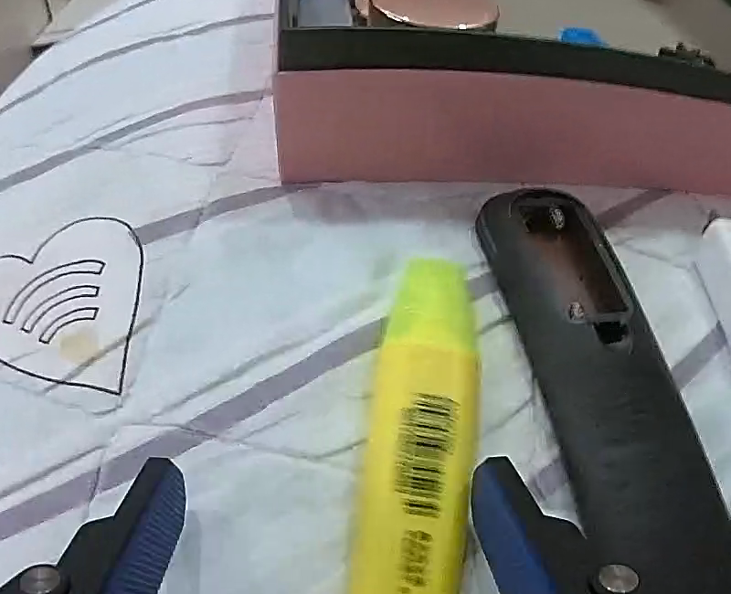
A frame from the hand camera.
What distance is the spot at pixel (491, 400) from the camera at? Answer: 14.7 cm
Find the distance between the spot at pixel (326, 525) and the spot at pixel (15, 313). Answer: 11.3 cm
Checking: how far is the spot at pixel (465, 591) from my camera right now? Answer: 11.6 cm
